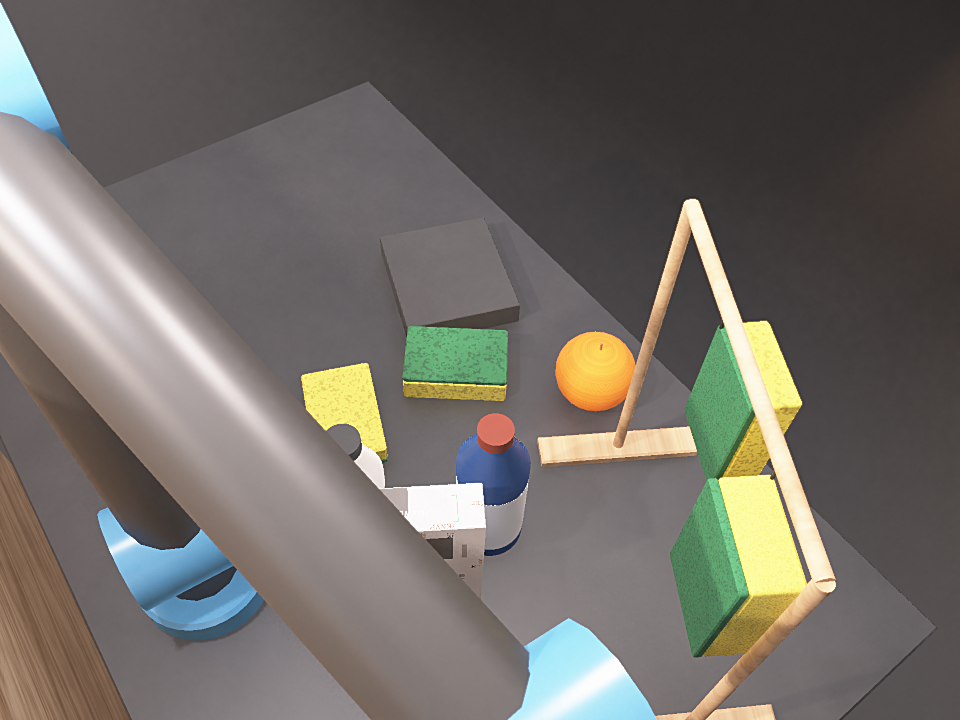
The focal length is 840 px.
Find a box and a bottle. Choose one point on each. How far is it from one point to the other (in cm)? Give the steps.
Box: at (449, 277), depth ≈ 95.7 cm
Bottle: at (498, 479), depth ≈ 68.7 cm
Offset across the image ≈ 19.8 cm
Depth offset = 95.7 - 68.7 = 27.0 cm
Straight-line distance = sqrt(offset across the image^2 + depth offset^2) = sqrt(19.8^2 + 27.0^2) = 33.5 cm
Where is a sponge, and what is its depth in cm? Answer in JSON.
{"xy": [732, 407], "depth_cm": 53.8}
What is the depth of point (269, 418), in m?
0.356
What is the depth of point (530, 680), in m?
0.350
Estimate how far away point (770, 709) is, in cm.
70.6
